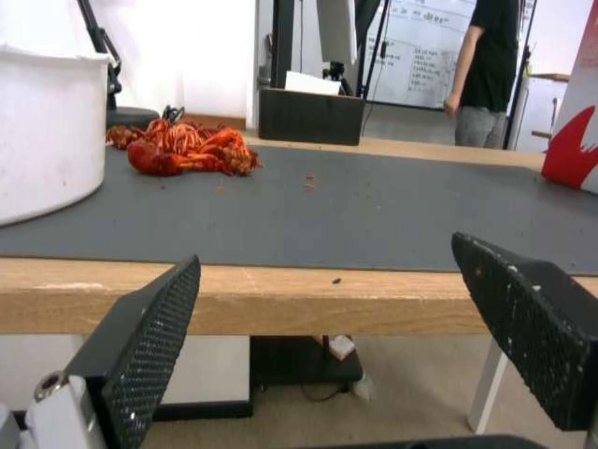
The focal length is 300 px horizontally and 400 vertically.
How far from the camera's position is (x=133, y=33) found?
700 millimetres

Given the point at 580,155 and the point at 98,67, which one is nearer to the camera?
the point at 98,67

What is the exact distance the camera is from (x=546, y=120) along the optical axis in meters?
2.73

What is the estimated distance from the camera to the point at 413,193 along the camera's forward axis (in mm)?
374

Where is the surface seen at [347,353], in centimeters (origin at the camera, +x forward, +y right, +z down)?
(123.4, 19.9, 38.1)

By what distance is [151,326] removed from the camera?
8.4 centimetres

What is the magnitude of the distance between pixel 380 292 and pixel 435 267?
5.5cm

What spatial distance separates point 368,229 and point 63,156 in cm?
23.7

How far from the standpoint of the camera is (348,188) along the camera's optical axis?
36.8 centimetres

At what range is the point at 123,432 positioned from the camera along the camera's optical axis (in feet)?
0.23

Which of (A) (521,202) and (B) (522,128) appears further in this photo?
(B) (522,128)

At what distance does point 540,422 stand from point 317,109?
1257 millimetres

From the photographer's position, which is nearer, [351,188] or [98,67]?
[98,67]

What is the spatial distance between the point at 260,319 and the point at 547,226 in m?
0.31

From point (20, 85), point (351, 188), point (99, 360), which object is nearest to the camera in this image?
point (99, 360)

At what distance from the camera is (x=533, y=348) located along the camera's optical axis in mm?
79

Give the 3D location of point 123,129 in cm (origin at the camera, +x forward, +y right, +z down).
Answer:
(44.0, -25.6, -10.9)

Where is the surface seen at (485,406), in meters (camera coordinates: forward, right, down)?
(1.032, 0.641, 0.456)

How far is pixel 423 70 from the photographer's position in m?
2.66

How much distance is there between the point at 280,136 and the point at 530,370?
1.958 feet

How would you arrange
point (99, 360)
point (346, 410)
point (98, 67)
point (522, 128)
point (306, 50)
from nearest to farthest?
point (99, 360)
point (98, 67)
point (346, 410)
point (306, 50)
point (522, 128)

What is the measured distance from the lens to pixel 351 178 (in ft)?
1.33

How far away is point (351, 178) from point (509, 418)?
120.1cm
